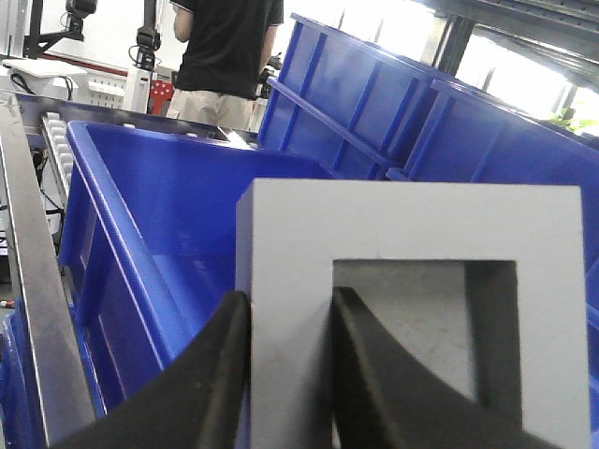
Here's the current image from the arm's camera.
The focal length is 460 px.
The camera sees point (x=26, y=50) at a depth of 196.7 cm.
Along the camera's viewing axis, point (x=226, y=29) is 200.5 cm out.
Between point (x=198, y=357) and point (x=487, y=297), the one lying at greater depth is point (x=487, y=297).
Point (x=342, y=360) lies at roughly 10.5 cm from the camera.
